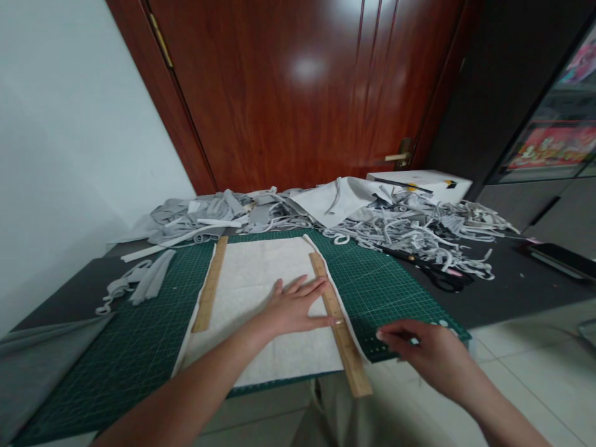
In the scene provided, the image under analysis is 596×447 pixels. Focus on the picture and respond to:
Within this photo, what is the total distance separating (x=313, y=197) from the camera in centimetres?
60.9

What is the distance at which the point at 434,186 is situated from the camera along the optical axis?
70.8 centimetres

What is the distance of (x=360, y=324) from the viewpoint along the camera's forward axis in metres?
0.337

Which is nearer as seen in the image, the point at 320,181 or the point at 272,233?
the point at 272,233

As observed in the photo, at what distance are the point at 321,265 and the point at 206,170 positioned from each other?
0.675 m

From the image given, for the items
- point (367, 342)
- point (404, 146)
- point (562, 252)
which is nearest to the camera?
point (367, 342)

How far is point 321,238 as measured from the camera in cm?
57.5

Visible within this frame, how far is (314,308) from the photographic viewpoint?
372 mm

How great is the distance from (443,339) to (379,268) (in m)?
0.250

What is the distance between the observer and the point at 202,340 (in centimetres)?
33.1

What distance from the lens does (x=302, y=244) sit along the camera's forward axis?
1.789ft

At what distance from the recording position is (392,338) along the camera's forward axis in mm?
254

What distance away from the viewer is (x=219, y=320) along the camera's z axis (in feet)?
1.170

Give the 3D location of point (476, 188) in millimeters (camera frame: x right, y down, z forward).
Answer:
(685, -178, 723)

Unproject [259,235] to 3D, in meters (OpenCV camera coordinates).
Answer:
(-0.113, 0.050, 0.610)

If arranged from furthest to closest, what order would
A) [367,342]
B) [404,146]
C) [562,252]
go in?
1. [404,146]
2. [562,252]
3. [367,342]

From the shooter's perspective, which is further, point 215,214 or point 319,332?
point 215,214

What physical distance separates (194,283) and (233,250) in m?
0.132

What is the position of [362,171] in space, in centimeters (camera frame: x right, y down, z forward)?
(30.7, -32.9, 93.6)

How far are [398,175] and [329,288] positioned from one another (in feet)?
2.181

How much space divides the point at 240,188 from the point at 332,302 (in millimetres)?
730

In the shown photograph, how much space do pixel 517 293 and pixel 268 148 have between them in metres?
0.913

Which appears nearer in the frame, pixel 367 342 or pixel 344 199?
pixel 367 342
